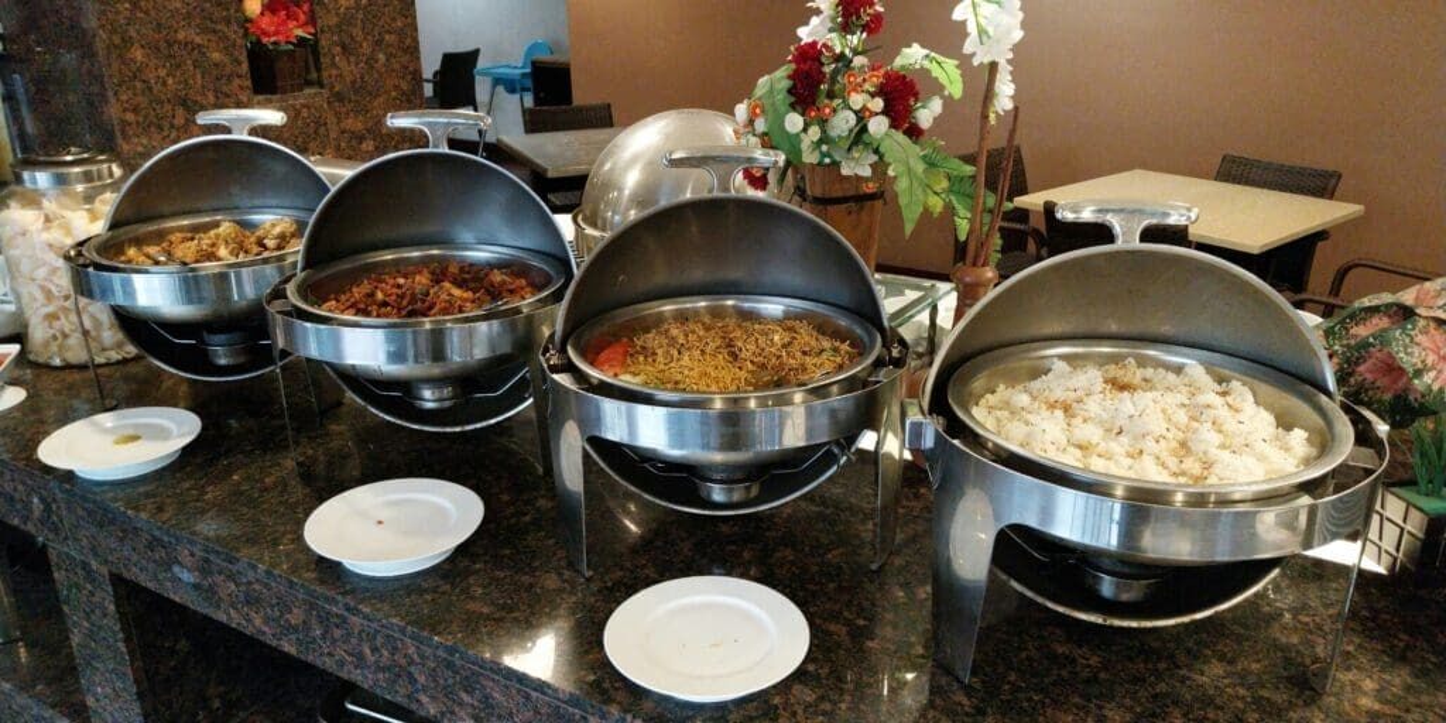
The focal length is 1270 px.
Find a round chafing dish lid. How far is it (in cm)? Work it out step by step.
Position in the image: (1138, 311)
Endpoints: (965, 317), (1298, 314)
Span in the image = sqrt((1298 - 965)^2 + (317 - 314)^2) = 333 px
Physical span: about 36.4 cm
Depth = focal length * physical span / span in the image = 1270 * 36.4 / 333 = 138.8 cm
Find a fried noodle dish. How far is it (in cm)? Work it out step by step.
Position in the image: (723, 356)
Endpoints: (588, 356), (856, 353)
Span in the image = sqrt((856 - 588)^2 + (356 - 353)^2) = 268 px
Physical span: about 31.3 cm
Depth = focal length * physical span / span in the image = 1270 * 31.3 / 268 = 148.3 cm
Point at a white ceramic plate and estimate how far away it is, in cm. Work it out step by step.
Position in the image: (706, 638)
Endpoints: (603, 640), (807, 637)
Span in the image = sqrt((807 - 603)^2 + (640 - 637)^2) = 204 px
Physical span: about 20.9 cm
Depth = focal length * physical span / span in the image = 1270 * 20.9 / 204 = 130.1 cm
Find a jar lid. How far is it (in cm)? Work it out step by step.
Position in the image: (67, 171)
Endpoints: (13, 172), (123, 168)
Span in the image = sqrt((123 - 13)^2 + (172 - 168)^2) = 110 px
Physical span: about 17.4 cm
Depth = focal length * physical span / span in the image = 1270 * 17.4 / 110 = 200.9 cm
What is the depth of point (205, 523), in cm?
159.8
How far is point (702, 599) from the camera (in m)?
1.356
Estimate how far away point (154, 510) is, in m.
1.630
